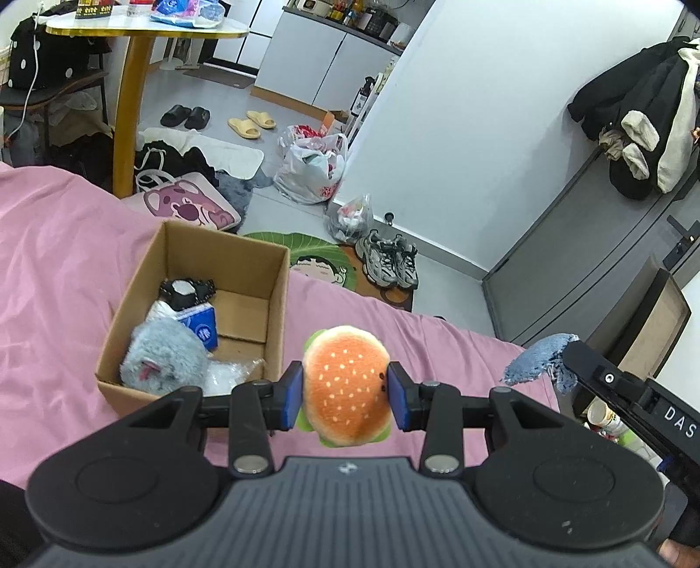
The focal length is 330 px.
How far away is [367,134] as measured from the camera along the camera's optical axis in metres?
1.190

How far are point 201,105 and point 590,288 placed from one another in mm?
2270

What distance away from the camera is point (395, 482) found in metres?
0.055

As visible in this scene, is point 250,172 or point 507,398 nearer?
point 507,398

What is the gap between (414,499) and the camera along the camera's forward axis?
0.163ft

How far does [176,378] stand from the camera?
9.32 inches

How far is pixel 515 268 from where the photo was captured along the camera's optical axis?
4.701ft

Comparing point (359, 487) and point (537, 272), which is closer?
point (359, 487)

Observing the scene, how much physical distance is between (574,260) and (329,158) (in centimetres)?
110.0

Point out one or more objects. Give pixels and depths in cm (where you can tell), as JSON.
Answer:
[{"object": "plush hamburger toy", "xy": [346, 385], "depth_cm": 13.1}, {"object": "blue packet", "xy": [201, 327]}, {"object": "pink bedsheet", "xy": [65, 262]}, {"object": "cardboard box", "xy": [275, 306]}, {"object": "green cartoon mat", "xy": [302, 258], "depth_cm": 117.1}, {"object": "grey plush toy", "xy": [162, 353], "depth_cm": 23.0}]

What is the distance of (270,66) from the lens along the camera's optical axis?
1.871 metres

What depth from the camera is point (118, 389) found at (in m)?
0.189

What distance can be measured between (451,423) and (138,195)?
1098mm

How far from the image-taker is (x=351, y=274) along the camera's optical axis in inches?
48.16

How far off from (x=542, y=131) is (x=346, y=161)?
0.864 metres

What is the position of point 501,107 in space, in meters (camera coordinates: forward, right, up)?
(1.018, 0.611, 0.728)

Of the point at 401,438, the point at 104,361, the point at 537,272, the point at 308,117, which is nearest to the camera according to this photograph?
the point at 104,361

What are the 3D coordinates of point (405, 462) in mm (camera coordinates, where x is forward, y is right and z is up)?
(60, 12, -35)
